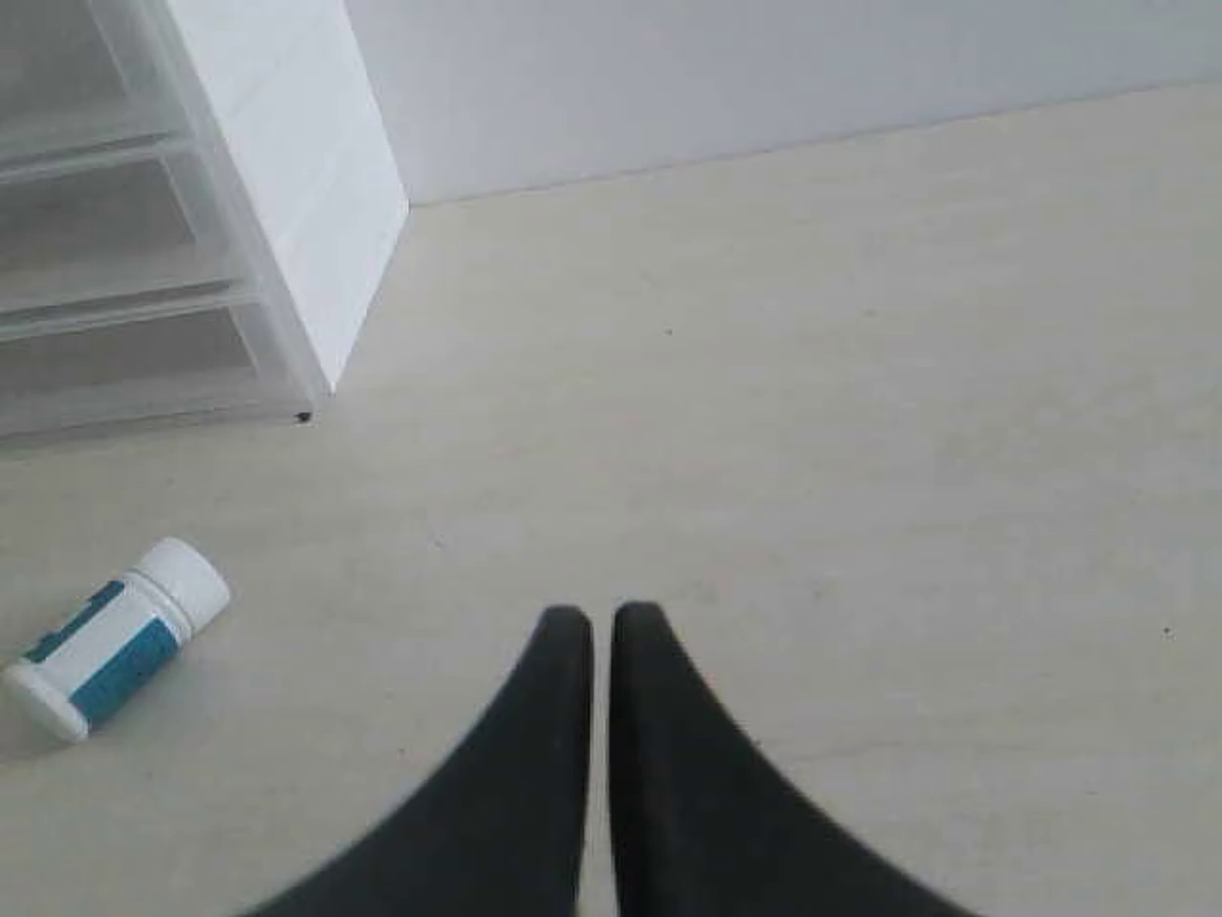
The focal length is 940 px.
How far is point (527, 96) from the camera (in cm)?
63.4
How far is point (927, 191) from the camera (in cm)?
56.8
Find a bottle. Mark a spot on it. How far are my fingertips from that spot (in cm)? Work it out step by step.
Where the fingertips would meet: pixel (603, 668), depth ≈ 12.0 cm
Bottle: pixel (90, 663), depth ≈ 32.8 cm
Forward = object depth - fingertip depth = 32.8 - 12.0 = 20.8 cm
Right of the fingertips ≈ -17.8 cm
Down from the fingertips ≈ 5.3 cm
Total distance = sqrt(forward^2 + right^2 + down^2) = sqrt(20.8^2 + (-17.8)^2 + 5.3^2) = 27.9 cm
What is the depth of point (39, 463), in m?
0.483
